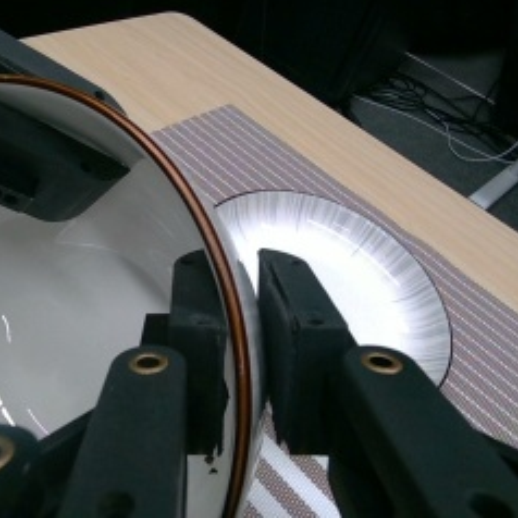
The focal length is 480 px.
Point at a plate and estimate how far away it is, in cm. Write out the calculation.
Pixel: (377, 284)
Edges: (222, 204), (449, 327)
Size in pixels = √((449 − 222)² + (327 − 204)²) = 258 px
True size ≈ 17.3 cm
Distance = focal length × true size / size in pixels = 480 × 17.3 / 258 = 32.2 cm
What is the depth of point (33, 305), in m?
0.136
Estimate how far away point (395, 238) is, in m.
0.355
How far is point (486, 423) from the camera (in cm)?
30.5
